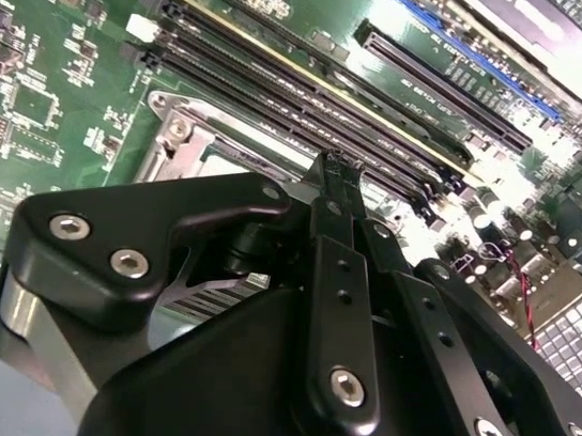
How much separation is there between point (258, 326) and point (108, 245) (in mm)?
30

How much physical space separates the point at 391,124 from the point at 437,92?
30 mm

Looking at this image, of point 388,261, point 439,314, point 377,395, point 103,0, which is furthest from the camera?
point 103,0

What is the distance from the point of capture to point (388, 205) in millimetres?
211

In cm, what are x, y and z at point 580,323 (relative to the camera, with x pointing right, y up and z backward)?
(13.6, -4.9, -19.6)

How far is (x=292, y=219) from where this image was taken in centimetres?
11.6

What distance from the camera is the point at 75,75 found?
6.76 inches

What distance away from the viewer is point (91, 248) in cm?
7.2

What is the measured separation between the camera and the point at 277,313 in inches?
3.32

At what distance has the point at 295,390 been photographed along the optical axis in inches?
2.62

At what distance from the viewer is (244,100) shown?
174 mm

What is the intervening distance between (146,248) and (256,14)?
116mm

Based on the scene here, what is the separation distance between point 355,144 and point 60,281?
141mm

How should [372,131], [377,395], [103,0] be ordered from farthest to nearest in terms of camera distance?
[372,131], [103,0], [377,395]

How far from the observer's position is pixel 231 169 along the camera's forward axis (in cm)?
18.9

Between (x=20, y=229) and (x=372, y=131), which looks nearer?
(x=20, y=229)

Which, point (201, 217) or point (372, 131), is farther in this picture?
point (372, 131)

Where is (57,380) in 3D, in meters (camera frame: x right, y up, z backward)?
(-0.039, -0.027, -0.072)

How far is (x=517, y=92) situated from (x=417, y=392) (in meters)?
0.147

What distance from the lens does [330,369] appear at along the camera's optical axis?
0.067m

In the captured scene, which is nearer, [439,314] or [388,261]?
[439,314]

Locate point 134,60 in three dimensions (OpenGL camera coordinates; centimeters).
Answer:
(-5.6, 5.7, -15.0)

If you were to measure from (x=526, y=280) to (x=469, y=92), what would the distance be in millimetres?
108
